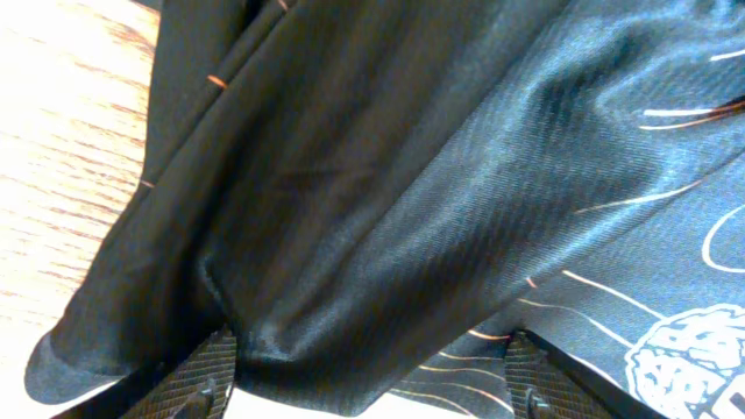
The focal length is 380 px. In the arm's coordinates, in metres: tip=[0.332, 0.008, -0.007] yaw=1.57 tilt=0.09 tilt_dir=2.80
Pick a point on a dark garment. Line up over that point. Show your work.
Dark garment: pixel (425, 190)
Spot straight below the gripper: (370, 340)
Gap right in the image ≈ 0.012 m
Gap up in the image ≈ 0.040 m
Image right, in the arm's axes = (cos(yaw), sin(yaw)) = (cos(1.57), sin(1.57)) = (0.001, 1.000)
Image up, in the arm's axes = (-sin(yaw), cos(yaw)) = (-1.000, 0.001)
Move = gap right × image right + gap up × image up = 0.012 × (0.001, 1.000) + 0.040 × (-1.000, 0.001) = (-0.040, 0.012) m
New position = tip + move = (0.332, 0.008) + (-0.040, 0.012) = (0.292, 0.020) m
Length of the move = √((-0.040)² + 0.012²) = 0.042 m
Lined up before the move (within 0.02 m)? 0.042 ≥ 0.02, so no
